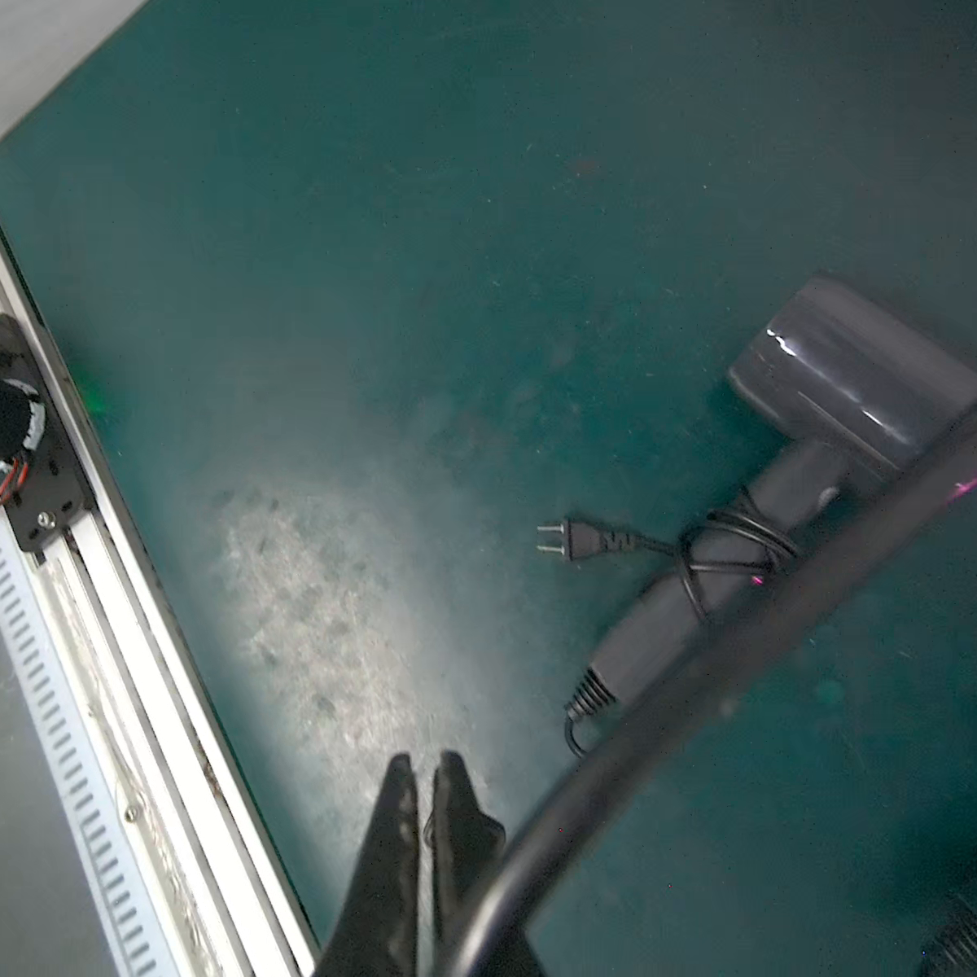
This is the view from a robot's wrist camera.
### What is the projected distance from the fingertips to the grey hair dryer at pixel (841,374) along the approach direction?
20.7cm

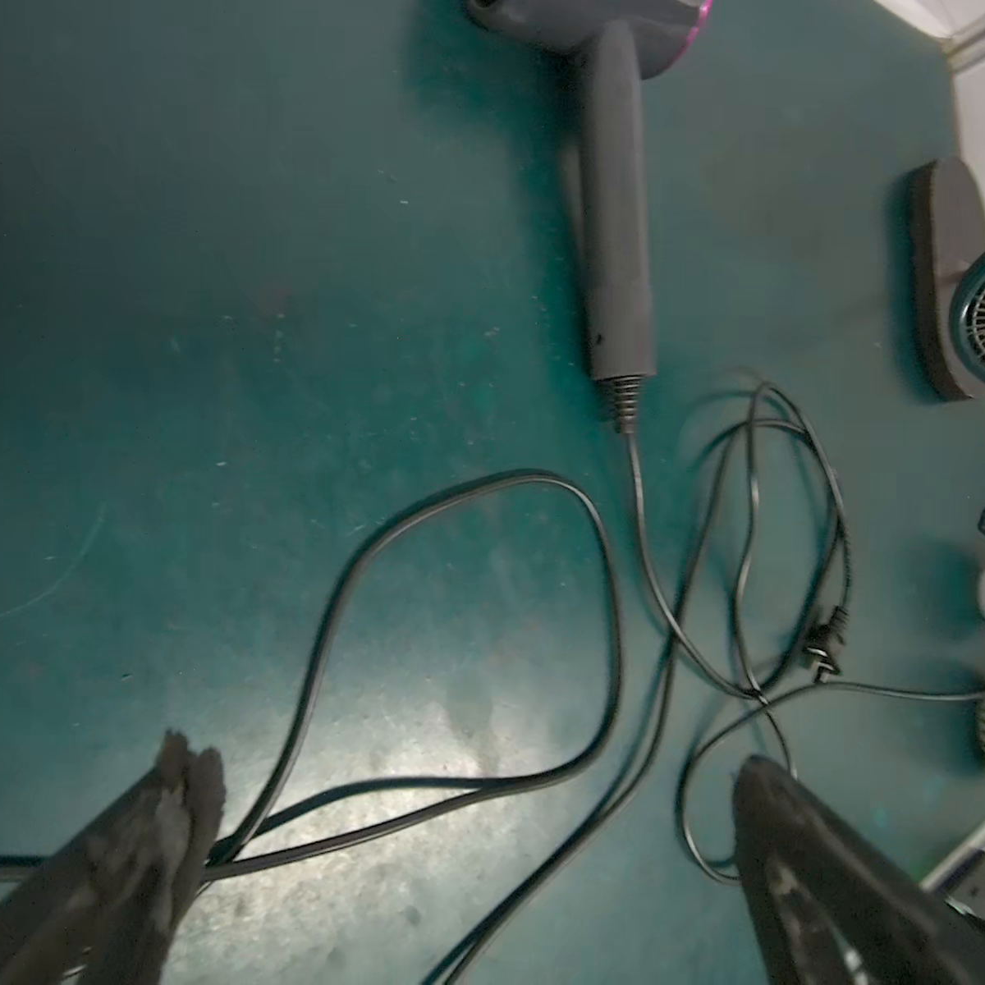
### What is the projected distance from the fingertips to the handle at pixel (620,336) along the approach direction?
22.1cm

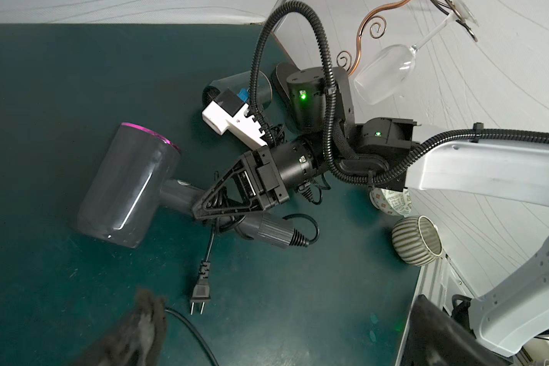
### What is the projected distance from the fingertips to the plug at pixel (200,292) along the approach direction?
15.2cm

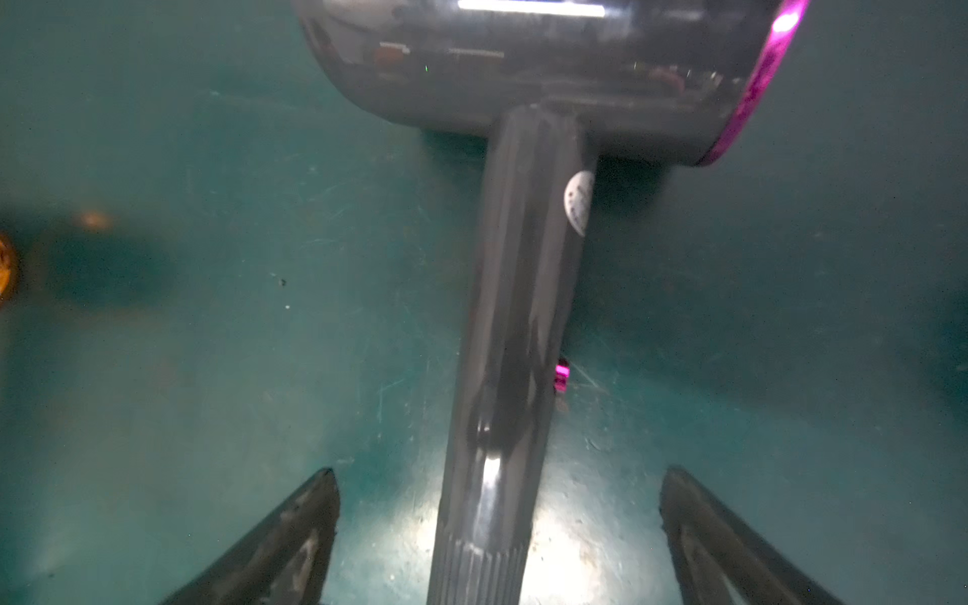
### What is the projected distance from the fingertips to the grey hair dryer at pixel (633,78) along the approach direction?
2.6cm

